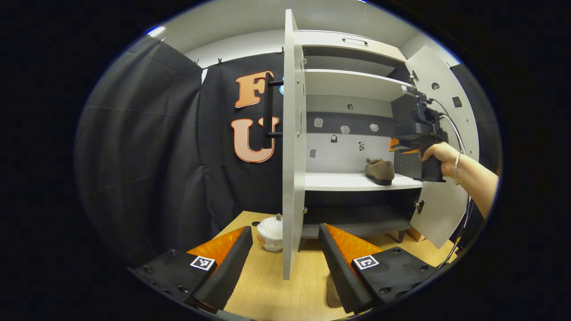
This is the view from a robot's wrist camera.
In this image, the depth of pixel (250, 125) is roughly 89.7 cm.
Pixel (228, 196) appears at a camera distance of 100.9 cm.
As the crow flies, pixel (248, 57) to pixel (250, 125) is 75.1 cm.
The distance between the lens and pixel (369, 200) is 61.8 cm.
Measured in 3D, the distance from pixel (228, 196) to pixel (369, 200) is 95.7 cm.
